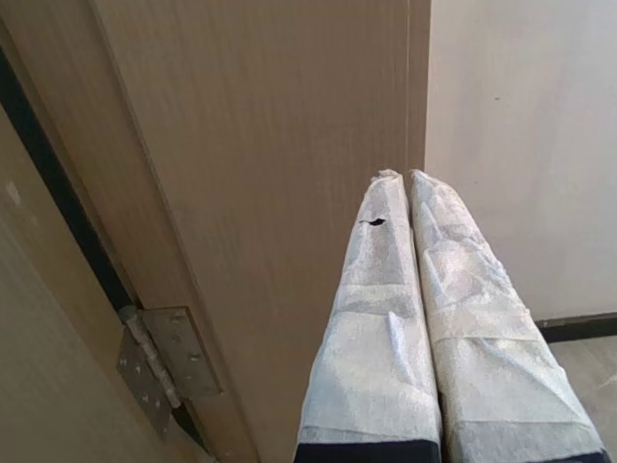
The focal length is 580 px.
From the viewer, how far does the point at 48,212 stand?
424 mm

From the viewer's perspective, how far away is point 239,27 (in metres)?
0.343

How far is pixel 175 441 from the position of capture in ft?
2.059

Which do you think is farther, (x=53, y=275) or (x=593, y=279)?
(x=593, y=279)

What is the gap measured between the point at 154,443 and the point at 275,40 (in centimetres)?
41.4

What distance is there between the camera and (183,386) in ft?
2.054

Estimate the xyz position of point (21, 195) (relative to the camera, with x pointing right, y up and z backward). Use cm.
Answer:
(-18.7, 2.4, -39.5)

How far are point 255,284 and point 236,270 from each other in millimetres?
24

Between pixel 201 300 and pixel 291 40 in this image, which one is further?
pixel 201 300

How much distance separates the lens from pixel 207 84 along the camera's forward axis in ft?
1.211

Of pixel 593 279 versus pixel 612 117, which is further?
pixel 593 279

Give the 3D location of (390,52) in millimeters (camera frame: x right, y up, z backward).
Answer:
(51, 111, -355)

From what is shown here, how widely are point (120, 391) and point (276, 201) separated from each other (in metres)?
0.220

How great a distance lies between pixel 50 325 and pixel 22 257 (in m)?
0.062

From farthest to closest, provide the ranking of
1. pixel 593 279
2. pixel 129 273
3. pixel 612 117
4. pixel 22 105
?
pixel 593 279 > pixel 612 117 > pixel 129 273 > pixel 22 105

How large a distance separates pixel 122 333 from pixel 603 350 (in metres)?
0.680

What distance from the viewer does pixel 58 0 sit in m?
0.348

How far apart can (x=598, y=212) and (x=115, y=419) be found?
0.575 m

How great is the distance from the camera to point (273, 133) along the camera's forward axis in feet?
1.294

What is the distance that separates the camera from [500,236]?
2.303 feet

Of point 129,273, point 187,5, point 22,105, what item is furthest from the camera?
point 129,273

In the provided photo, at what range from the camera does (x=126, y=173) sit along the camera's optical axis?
0.436 meters

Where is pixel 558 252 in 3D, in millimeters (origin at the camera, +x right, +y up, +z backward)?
(325, -27, -730)
